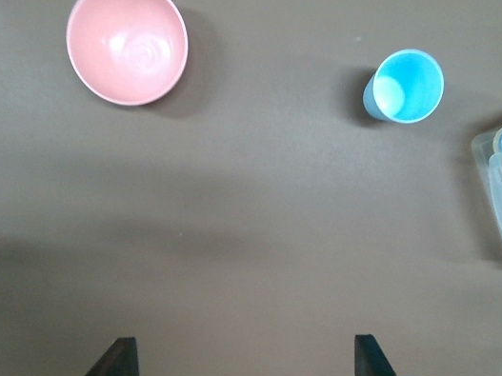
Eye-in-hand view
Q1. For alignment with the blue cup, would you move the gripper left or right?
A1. Right

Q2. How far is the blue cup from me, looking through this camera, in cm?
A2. 46 cm

